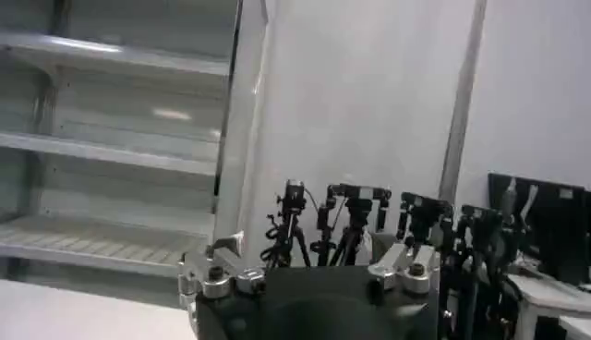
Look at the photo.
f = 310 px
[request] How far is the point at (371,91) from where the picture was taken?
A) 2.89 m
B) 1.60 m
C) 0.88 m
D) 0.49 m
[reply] B
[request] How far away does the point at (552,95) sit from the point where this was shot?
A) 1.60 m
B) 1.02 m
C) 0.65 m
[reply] A
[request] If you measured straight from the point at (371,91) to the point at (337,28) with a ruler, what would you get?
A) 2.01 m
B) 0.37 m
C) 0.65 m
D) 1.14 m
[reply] B
